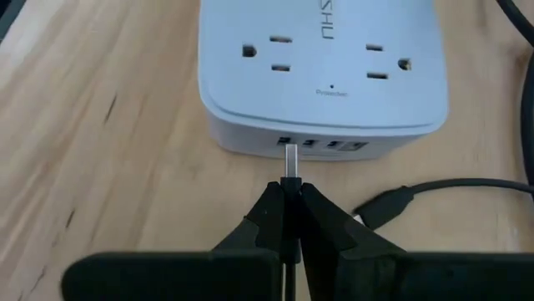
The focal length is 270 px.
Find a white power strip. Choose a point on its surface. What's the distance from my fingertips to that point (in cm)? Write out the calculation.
Where the fingertips would meet: pixel (291, 196), depth ≈ 10.9 cm
White power strip: pixel (321, 70), depth ≈ 9.4 cm
Forward = object depth − fingertip depth = 9.4 − 10.9 = -1.5 cm
Right of the fingertips ≈ 0.9 cm
Down from the fingertips ≈ -4.6 cm
Straight-line distance = √(forward² + right² + down²) = √((-1.5)² + 0.9² + (-4.6)²) = 4.9 cm
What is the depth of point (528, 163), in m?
0.142
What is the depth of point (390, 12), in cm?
10.4
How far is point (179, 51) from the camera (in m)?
0.144
